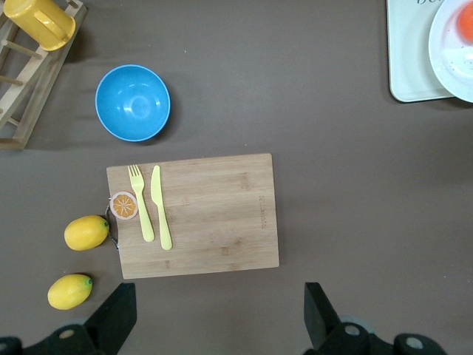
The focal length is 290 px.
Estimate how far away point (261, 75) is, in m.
0.56
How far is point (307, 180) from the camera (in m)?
0.59
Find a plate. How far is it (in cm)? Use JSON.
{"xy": [451, 53], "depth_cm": 55.7}
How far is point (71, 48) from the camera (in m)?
0.55
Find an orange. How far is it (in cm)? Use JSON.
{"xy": [123, 205], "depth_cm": 57.4}
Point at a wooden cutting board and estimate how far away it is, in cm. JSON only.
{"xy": [219, 199], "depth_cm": 57.8}
